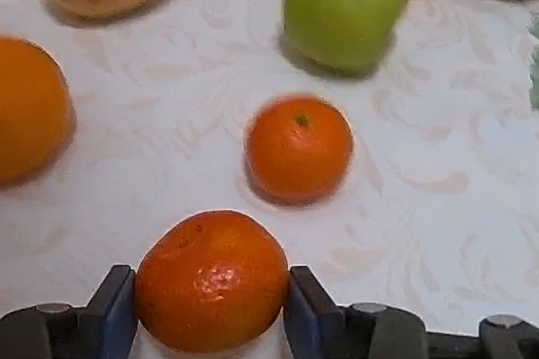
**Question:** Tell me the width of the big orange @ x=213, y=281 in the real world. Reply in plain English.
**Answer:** Best guess: 1.3in.

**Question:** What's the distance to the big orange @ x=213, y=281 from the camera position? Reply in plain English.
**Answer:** Estimated at 5.0in.

